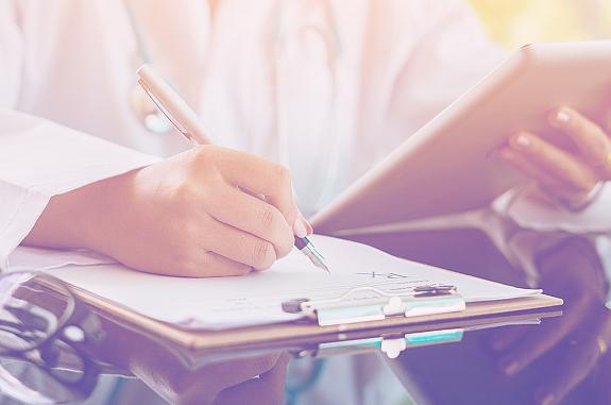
Taking depth into account, what's the distance between the white paper near [269, 287] and the clipboard clip near [378, 305] (centimeters)? Digits only.
Answer: 7.6
Tell me how far it is between point [509, 77] and the clipboard near [310, 327]. Report lengths in centimeters. Digits only.
Answer: 23.7
From the camera, how far is the clipboard clip near [378, 305] (centimeters)? Digits only.
Answer: 57.9
Please report the distance between the lens and the white paper. Report lengths in centimeters. Digits only.
Answer: 63.2
Could you check if the clipboard is closer to the camera than 40 cm?
Answer: No
